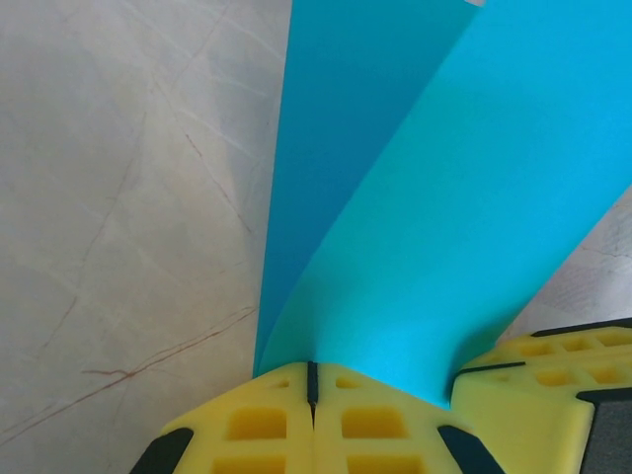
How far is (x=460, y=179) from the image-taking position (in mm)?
108

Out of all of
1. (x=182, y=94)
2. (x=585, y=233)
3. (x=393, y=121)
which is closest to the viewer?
(x=182, y=94)

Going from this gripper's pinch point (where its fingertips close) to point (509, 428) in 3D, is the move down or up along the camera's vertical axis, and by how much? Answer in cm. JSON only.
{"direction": "down", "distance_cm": 1.9}

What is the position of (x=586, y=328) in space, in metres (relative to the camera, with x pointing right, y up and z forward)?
(0.097, -0.032, 0.135)

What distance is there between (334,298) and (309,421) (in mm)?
32

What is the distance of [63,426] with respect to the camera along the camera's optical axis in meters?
0.067

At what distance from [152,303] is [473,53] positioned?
0.096 metres

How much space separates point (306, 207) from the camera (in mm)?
83

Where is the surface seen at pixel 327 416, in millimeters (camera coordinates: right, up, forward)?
(3, -31, 66)

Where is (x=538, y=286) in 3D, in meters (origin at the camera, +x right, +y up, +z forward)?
(0.089, -0.019, 0.150)

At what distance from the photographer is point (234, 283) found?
0.257 feet

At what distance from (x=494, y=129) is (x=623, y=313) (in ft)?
0.556

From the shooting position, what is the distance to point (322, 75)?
78 mm

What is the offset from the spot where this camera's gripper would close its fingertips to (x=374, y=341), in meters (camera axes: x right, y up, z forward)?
(0.016, 0.008, 0.010)

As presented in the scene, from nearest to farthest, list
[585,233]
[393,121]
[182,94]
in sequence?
[182,94], [393,121], [585,233]

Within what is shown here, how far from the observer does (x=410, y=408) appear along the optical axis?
69 mm

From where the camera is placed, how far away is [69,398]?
0.066 m

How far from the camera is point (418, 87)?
9.2 centimetres

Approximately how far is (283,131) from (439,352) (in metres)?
0.085

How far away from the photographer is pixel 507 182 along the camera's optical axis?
0.121 metres

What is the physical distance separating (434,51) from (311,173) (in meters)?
0.043

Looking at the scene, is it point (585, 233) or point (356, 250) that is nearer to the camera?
point (356, 250)

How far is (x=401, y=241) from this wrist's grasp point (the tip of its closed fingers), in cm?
4.2

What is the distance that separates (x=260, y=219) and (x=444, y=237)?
58 mm

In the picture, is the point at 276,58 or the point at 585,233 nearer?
the point at 276,58

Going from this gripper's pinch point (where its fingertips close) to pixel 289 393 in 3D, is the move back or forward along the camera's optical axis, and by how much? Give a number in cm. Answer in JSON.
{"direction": "back", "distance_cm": 1.8}

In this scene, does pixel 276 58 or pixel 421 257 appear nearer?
pixel 276 58
